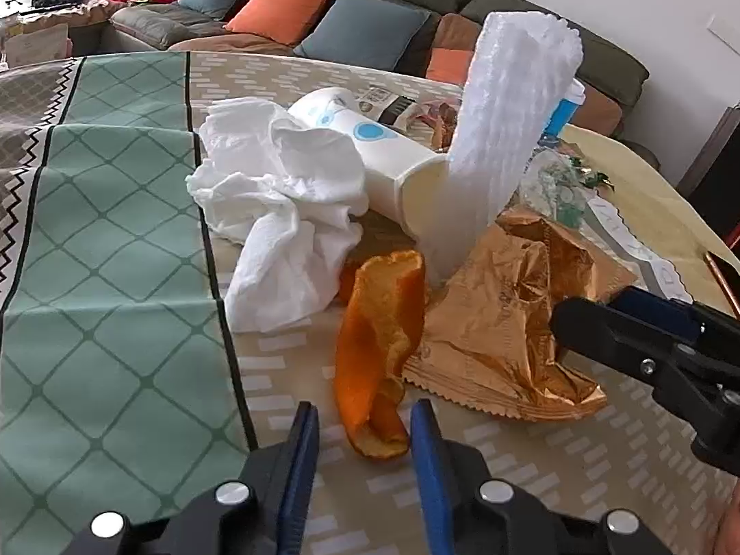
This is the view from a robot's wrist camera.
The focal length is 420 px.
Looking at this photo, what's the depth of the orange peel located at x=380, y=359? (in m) Depth: 0.129 metres.
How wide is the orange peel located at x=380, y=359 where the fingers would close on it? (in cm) 2.3 centimetres
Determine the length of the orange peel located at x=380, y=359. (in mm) Somewhere around 63 millimetres.
